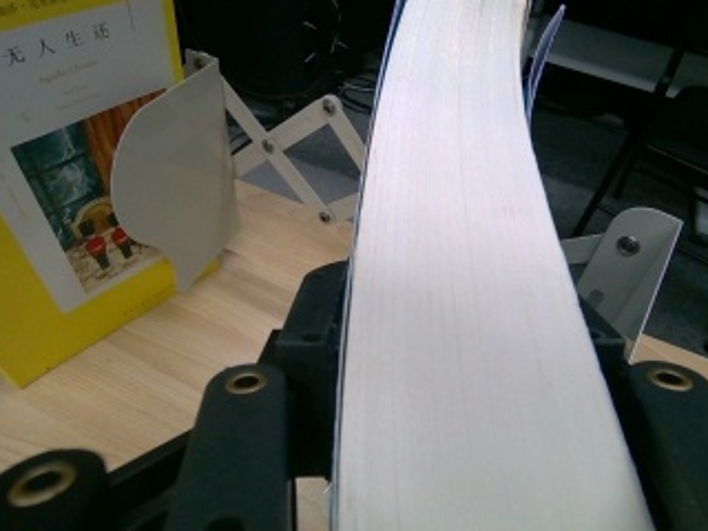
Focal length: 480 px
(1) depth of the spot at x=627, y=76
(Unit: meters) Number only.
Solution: 1.612
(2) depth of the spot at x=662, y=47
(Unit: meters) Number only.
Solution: 1.538
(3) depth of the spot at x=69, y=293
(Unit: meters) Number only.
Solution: 0.290
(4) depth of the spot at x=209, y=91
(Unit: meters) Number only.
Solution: 0.290
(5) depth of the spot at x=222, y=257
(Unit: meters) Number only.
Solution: 0.390
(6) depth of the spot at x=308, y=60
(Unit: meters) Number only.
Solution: 1.612
